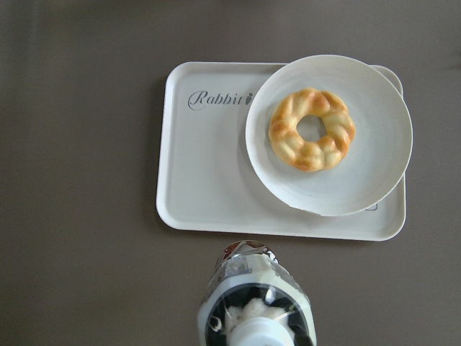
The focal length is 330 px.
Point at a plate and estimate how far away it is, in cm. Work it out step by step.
Location: (367, 174)
Endpoints: (248, 113), (409, 156)
Size in pixels = √((409 − 248)² + (156 − 113)²) = 167 px
Physical size ≈ 20.1 cm
Distance = focal length × physical size / size in pixels = 330 × 20.1 / 167 = 39.7 cm
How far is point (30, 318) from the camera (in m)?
0.427
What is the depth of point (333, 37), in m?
0.450
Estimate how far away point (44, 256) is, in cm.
43.7
